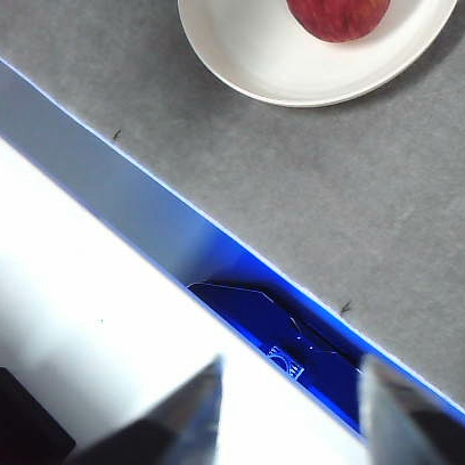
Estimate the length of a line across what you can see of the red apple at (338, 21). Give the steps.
Real size ≈ 5.3 cm
Edges: (299, 21), (380, 21)
Size in the image = 380 - 299 = 81 px
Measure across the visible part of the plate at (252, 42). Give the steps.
Real size ≈ 15.6 cm
Edges: (196, 53), (421, 53)
Size in the image = 421 - 196 = 225 px
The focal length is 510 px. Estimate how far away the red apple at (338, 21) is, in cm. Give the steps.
Depth = focal length × real size / size in the image = 510 × 5.3 / 81 = 33.4 cm
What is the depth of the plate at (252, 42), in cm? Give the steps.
Depth = focal length × real size / size in the image = 510 × 15.6 / 225 = 35.4 cm
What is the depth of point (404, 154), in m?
0.343
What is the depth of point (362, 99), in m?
0.356
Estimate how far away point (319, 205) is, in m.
0.350
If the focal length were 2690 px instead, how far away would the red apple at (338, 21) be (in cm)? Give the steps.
Depth = focal length × real size / size in the image = 2690 × 5.3 / 81 = 176.0 cm
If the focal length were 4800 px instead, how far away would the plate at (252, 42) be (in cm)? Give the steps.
Depth = focal length × real size / size in the image = 4800 × 15.6 / 225 = 332.8 cm
